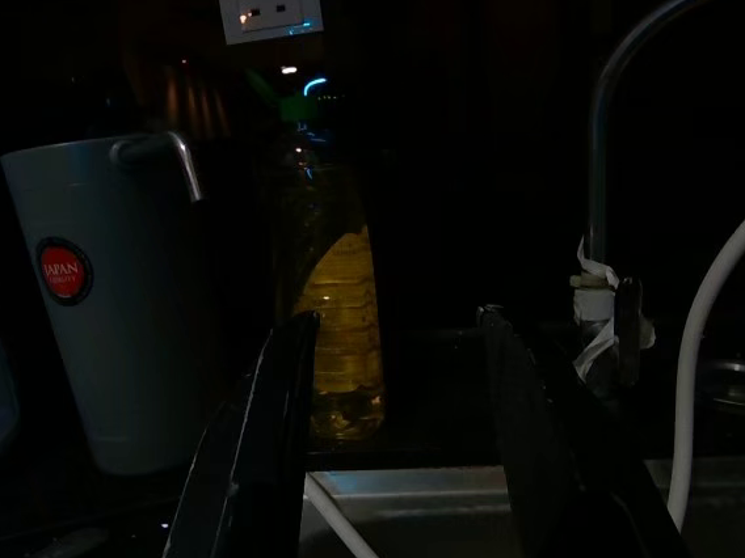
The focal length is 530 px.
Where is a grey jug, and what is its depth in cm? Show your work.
Location: (109, 318)
Edge pixels: (90, 140), (187, 460)
Apparent span = √((187 - 90)² + (460 - 140)²) = 334 px
Real span ≈ 23.5 cm
Distance = focal length × real span / apparent span = 530 × 23.5 / 334 = 37.3 cm
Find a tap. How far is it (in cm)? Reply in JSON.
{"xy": [598, 149], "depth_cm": 36.4}
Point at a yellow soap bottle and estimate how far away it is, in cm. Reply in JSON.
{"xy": [336, 318], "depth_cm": 40.7}
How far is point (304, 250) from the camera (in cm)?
40.1
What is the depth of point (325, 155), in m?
0.378
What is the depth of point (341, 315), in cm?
40.5
